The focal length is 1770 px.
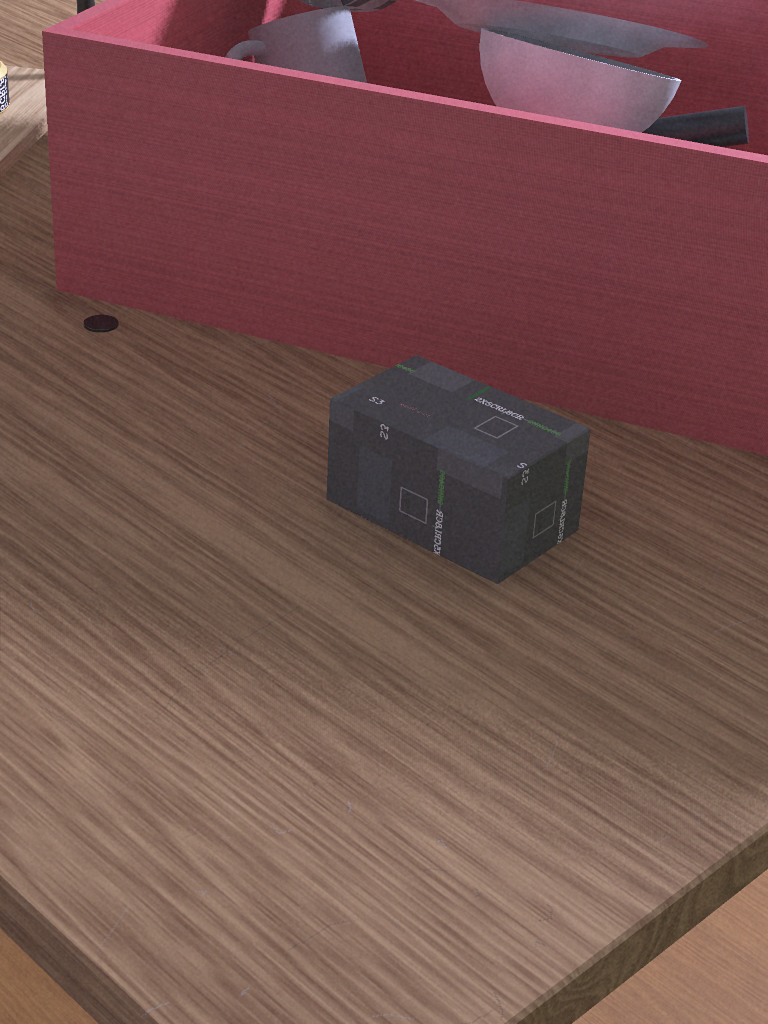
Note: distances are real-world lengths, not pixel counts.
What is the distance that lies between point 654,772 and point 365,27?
816 millimetres

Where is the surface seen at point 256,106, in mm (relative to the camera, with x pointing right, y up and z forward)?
(-74, 235, 1026)

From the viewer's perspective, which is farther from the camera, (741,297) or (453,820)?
(741,297)

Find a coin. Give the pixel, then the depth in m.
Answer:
[100,323], 1.106 m

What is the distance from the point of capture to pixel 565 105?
1.10 meters

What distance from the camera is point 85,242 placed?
112.1cm

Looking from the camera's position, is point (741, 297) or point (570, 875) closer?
point (570, 875)

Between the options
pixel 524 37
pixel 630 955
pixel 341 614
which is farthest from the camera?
pixel 524 37

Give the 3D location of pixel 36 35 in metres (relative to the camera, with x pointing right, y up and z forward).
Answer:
(-0.314, 0.431, 1.600)

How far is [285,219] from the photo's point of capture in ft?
3.46

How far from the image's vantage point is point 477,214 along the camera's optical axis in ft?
3.30

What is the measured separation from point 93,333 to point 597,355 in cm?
31.4

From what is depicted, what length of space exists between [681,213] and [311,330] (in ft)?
0.81

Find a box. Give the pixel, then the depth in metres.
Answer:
(456, 466), 0.869 metres

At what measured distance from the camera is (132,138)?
1070mm

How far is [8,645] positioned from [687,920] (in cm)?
33.2

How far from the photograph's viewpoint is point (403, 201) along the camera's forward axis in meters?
1.02

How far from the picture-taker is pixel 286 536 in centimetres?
91.2

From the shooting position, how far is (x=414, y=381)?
3.049 ft
